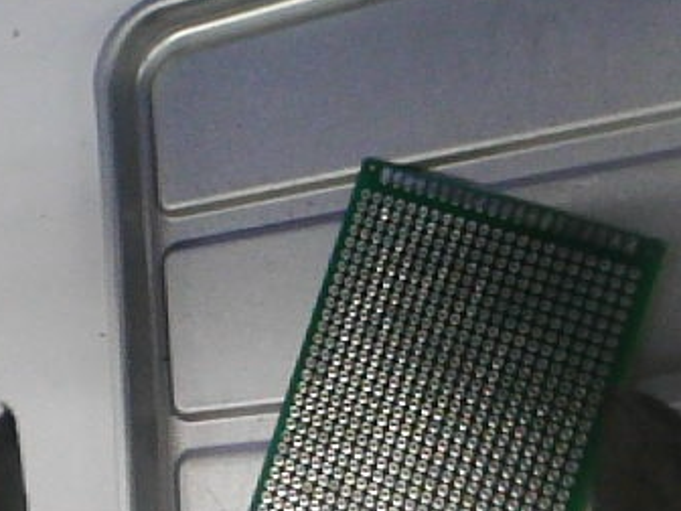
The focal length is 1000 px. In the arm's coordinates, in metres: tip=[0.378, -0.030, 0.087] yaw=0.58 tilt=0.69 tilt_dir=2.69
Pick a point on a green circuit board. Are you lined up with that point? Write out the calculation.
Green circuit board: pixel (473, 333)
Spot straight below the gripper: (481, 460)
Gap right in the image ≈ 0.000 m
Gap up in the image ≈ 0.024 m
Image right, in the arm's axes = (cos(yaw), sin(yaw)) = (cos(0.58), sin(0.58)) = (0.836, 0.548)
Image up, in the arm's axes = (-sin(yaw), cos(yaw)) = (-0.548, 0.836)
Move = gap right × image right + gap up × image up = 0.000 × (0.836, 0.548) + 0.024 × (-0.548, 0.836) = (-0.013, 0.020) m
Target = tip + move = (0.378, -0.030) + (-0.013, 0.020) = (0.365, -0.010) m
Distance to move = √((-0.013)² + 0.020²) = 0.024 m
Lined up (within 0.02 m)? 0.024 ≥ 0.02, so no
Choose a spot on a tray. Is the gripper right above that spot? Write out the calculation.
Tray: pixel (675, 39)
Spot straight below the gripper: (481, 460)
Gap right in the image ≈ 0.041 m
Gap up in the image ≈ 0.076 m
Image right, in the arm's axes = (cos(yaw), sin(yaw)) = (cos(0.58), sin(0.58)) = (0.836, 0.548)
Image up, in the arm's axes = (-sin(yaw), cos(yaw)) = (-0.548, 0.836)
Move = gap right × image right + gap up × image up = 0.041 × (0.836, 0.548) + 0.076 × (-0.548, 0.836) = (-0.007, 0.086) m
Target = tip + move = (0.378, -0.030) + (-0.007, 0.086) = (0.371, 0.056) m
Distance to move = √((-0.007)² + 0.086²) = 0.086 m
Lined up (within 0.02 m)? 0.086 ≥ 0.02, so no
